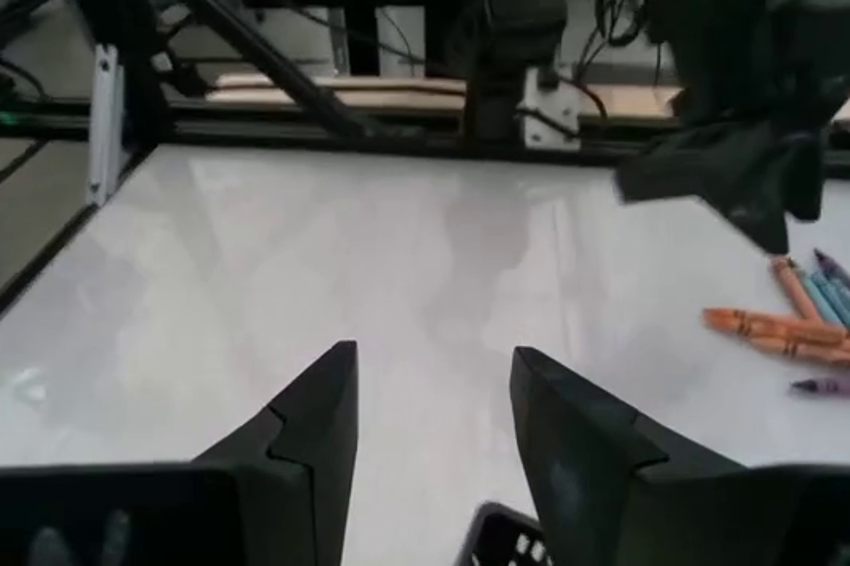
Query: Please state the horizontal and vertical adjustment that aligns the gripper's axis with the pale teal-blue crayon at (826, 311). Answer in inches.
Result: Right by 11.5 inches, down by 3.4 inches
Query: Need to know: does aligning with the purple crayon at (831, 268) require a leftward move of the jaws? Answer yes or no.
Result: No
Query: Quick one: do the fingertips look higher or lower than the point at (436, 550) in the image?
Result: Higher
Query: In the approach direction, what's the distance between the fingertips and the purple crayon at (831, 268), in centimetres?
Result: Roughly 26.0 centimetres
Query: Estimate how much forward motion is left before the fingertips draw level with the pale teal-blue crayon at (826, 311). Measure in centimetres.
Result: Roughly 22.7 centimetres
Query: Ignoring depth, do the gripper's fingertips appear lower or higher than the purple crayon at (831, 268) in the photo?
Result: Lower
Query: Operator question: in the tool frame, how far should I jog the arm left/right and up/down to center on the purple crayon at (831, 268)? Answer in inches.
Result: Right by 12.5 inches, down by 2.7 inches
